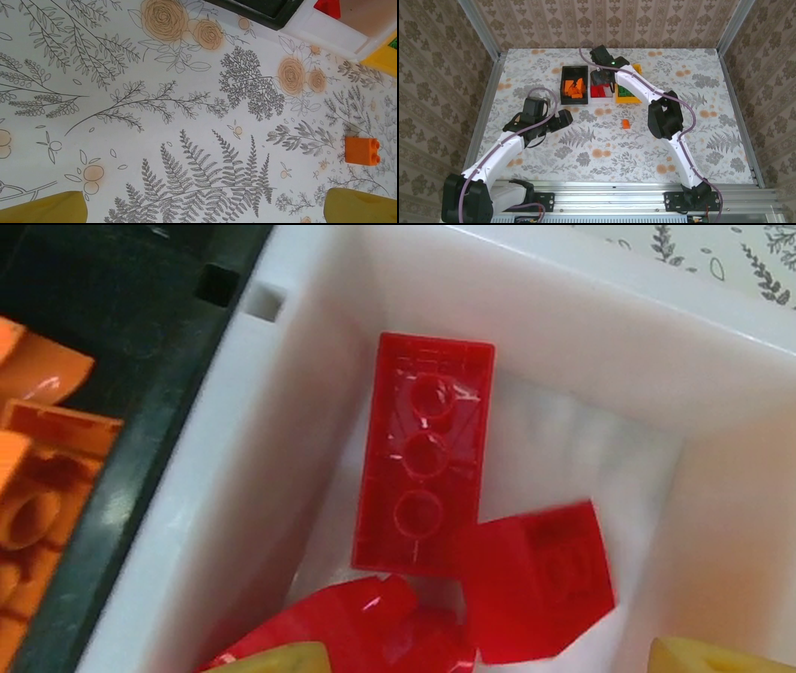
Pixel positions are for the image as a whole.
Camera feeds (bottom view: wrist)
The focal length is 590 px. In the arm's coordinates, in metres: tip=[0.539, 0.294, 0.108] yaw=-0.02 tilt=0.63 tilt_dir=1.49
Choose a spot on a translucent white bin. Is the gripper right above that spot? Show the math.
Translucent white bin: at (750, 460)
Spot straight below the gripper: (479, 628)
Error right in the image ≈ 0.063 m
Error up in the image ≈ 0.038 m
Image right, in the arm's axes = (cos(yaw), sin(yaw)) = (cos(-0.02), sin(-0.02)) = (1.000, -0.020)
Image up, in the arm's axes = (-sin(yaw), cos(yaw)) = (0.020, 1.000)
Move = error right · image right + error up · image up = 0.063 · (1.000, -0.020) + 0.038 · (0.020, 1.000) = (0.064, 0.037) m
Goal = tip + move = (0.539, 0.294) + (0.064, 0.037) = (0.603, 0.331) m
Length of the move = √(0.064² + 0.037²) = 0.074 m
Lined up (within 0.02 m)? 0.074 ≥ 0.02, so no
